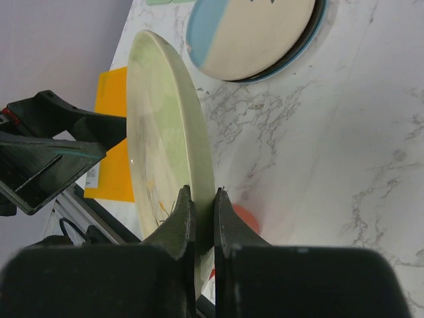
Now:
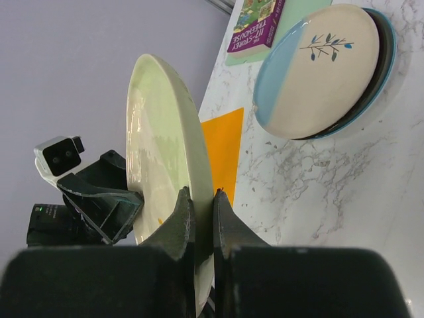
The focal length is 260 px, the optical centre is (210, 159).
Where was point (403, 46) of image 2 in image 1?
out of view
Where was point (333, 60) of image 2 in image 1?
[272, 3]
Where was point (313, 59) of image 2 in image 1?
[251, 1]
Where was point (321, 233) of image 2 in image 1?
[255, 172]
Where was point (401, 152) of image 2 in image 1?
[327, 93]
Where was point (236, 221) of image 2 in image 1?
on the gripper
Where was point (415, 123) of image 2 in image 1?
[339, 68]
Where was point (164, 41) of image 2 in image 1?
out of view
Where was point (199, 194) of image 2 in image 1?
moved
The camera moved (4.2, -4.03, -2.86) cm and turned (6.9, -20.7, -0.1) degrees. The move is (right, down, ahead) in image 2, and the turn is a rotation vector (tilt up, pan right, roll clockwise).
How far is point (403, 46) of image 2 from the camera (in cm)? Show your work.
In image 1: out of view, so can't triangulate
Depth by eye ~ 32.3 cm
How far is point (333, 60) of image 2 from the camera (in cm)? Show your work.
In image 1: (272, 3)
Lens distortion: small
With the camera's turn undone = (272, 3) rotated by (-6.9, 20.7, 0.1) degrees = (378, 22)
Shift in x = 378 - 333 = 45 px
Pixels from centre = 378 - 210 = 168 px
Depth = (focal length * move right - pixels from centre * move ahead) / shift = (260 * 4.2 - 168 * (-2.86)) / 45 = (1092 - (-480.48)) / 45 = 1572.48 / 45 = 34.9 cm
